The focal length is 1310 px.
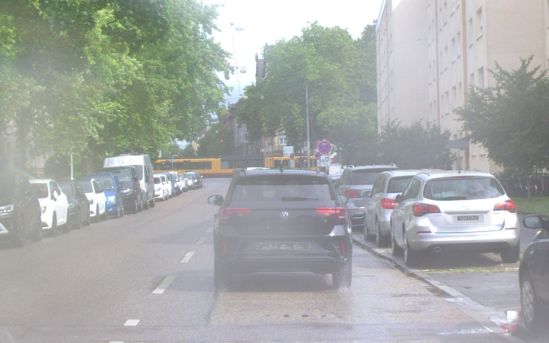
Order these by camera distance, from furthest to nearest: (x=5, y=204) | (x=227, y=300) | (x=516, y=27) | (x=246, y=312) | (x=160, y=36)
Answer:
(x=516, y=27) → (x=160, y=36) → (x=5, y=204) → (x=227, y=300) → (x=246, y=312)

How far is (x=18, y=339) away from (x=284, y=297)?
458 centimetres

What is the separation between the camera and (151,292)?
15764mm

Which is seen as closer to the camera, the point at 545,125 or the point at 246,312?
the point at 246,312

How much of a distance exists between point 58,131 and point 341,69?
14.6 meters

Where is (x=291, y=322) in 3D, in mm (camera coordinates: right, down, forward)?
(180, 1538, 13450)

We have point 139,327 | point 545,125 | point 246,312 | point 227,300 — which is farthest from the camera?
point 545,125

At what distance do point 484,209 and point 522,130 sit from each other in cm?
2531

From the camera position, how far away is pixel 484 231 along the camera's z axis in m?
19.8

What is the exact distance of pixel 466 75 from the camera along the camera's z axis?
74.3 m

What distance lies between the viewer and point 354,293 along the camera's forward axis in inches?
621

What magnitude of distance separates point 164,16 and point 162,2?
3493 millimetres

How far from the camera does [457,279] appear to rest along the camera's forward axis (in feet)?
65.1

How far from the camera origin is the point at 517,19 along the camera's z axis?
5915cm

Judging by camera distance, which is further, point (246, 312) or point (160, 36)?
point (160, 36)

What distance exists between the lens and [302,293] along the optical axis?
1598 cm

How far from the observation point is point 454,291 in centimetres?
1644

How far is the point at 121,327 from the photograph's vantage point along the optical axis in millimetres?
12804

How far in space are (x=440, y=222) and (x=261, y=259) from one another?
4.91 m

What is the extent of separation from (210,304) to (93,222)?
2251cm

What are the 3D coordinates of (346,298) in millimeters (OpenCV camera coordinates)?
(865, 1517, 15737)

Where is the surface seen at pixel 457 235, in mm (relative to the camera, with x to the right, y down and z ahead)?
(2772, 963, 19813)

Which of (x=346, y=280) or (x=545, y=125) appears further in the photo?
(x=545, y=125)
